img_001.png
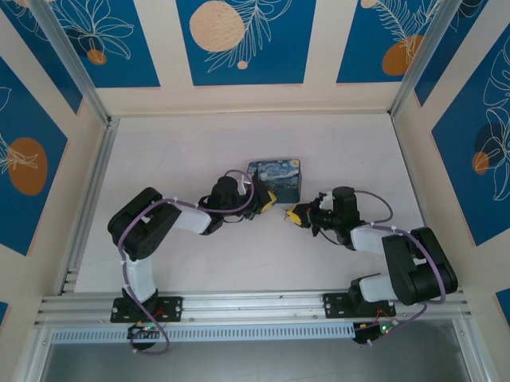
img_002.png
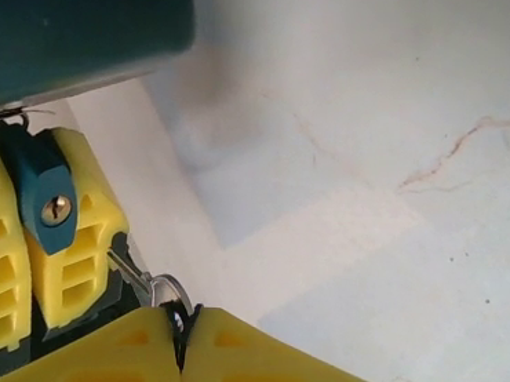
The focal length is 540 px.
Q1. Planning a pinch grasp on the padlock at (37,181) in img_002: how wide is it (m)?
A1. 0.013 m

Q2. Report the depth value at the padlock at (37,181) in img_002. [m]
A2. 0.123 m

